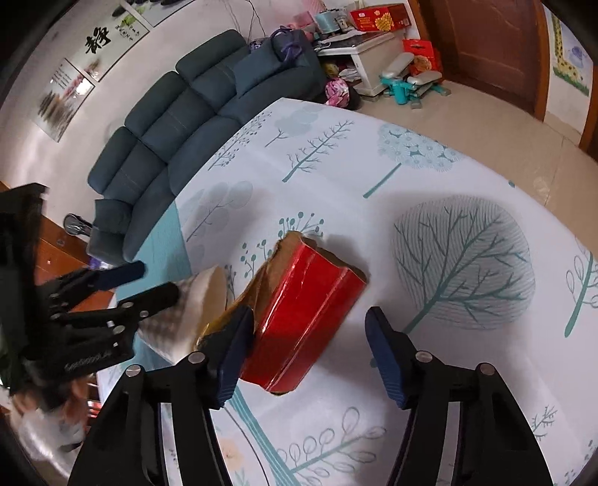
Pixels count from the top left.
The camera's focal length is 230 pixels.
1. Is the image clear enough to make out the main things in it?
Yes, it is fairly clear and adequately lit, though the background looks a little soft.
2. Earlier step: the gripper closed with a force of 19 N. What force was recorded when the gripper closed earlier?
19 N
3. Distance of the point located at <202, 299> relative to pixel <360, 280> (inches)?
4.1
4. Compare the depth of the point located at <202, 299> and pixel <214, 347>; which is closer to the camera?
pixel <214, 347>
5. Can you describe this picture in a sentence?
Black gripper jaws reach toward a shiny red item with brown edges on a table with a tree-patterned cloth, in a room with a dark sofa and a wooden door.
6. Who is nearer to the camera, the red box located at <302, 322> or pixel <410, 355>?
pixel <410, 355>
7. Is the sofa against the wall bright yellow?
No, it's dark blue-grey.
